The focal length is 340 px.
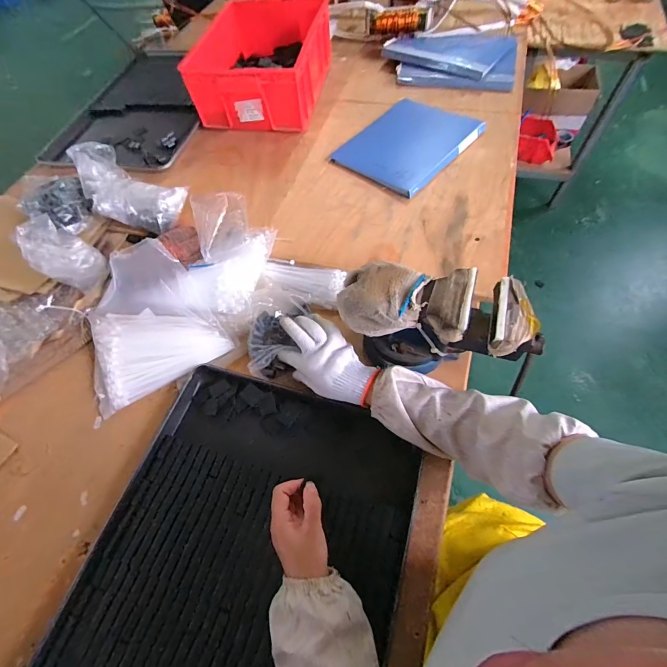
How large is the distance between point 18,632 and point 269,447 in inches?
14.96

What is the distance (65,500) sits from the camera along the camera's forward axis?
1.684 feet

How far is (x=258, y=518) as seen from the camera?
0.468 metres

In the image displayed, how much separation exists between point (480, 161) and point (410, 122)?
228 millimetres

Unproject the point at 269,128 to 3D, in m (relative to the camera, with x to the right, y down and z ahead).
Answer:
(-0.168, -0.536, 0.893)

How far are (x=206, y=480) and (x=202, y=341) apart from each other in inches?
9.17

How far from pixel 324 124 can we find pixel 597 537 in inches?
38.94

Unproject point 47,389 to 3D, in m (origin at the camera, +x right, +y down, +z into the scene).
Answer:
(-0.503, 0.099, 0.600)

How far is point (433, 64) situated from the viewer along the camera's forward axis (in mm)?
996

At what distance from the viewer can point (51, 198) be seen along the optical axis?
29.11 inches

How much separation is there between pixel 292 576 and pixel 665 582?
31.7 cm

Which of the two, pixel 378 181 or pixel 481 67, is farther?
pixel 481 67

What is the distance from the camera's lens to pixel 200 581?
0.433m

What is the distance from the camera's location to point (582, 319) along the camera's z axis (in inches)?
52.38

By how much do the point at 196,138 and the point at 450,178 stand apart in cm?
66.3

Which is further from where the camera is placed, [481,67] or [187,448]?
[481,67]

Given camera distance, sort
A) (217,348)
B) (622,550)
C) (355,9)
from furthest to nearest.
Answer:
(355,9) → (217,348) → (622,550)

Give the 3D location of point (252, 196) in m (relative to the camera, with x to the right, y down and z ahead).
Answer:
(-0.189, -0.320, 0.798)

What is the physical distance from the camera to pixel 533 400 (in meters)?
1.206

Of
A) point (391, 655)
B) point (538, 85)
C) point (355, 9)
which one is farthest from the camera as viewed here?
point (538, 85)

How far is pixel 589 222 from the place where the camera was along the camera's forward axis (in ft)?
5.465

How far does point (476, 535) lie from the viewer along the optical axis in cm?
47.0

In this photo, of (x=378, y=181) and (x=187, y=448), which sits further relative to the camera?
(x=378, y=181)
